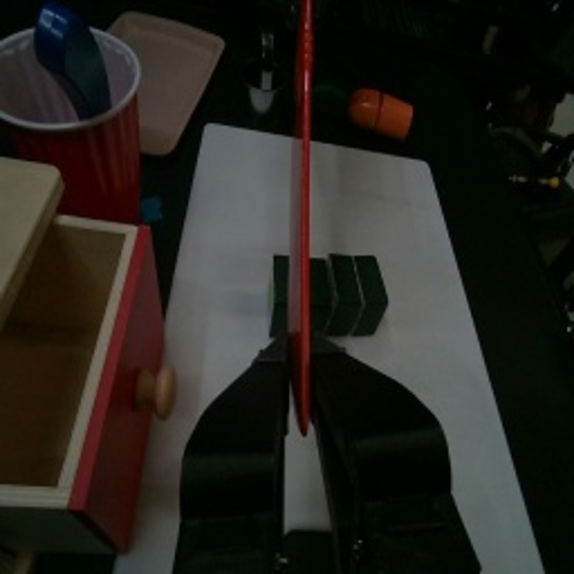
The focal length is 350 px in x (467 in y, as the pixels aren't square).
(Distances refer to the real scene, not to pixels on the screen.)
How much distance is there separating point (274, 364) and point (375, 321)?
0.625ft

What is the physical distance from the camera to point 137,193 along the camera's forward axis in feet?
0.996

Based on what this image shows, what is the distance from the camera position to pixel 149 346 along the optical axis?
21.9 centimetres

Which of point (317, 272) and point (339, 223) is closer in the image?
point (317, 272)

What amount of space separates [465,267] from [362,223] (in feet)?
0.363

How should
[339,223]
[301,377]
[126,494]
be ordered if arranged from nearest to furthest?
[301,377] → [126,494] → [339,223]

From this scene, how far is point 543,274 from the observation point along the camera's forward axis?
14.39 inches

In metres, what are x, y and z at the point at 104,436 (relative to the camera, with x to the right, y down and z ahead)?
(-0.080, 0.048, 0.149)

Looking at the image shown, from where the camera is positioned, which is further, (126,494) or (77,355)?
(77,355)

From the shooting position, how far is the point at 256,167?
387mm

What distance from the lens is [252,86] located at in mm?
430

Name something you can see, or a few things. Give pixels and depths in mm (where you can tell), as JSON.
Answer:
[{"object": "board", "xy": [404, 339], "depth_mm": 296}, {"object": "knife", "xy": [303, 182]}, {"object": "dark green sushi roll", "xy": [330, 294], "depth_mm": 267}]

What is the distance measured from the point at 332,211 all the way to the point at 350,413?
0.974 ft

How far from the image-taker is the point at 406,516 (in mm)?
70

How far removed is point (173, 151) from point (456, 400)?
33.9cm

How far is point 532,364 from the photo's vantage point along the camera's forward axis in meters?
0.305

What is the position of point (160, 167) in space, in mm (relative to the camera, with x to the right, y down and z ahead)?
(-138, -98, 371)

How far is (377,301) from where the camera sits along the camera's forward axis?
0.265 metres
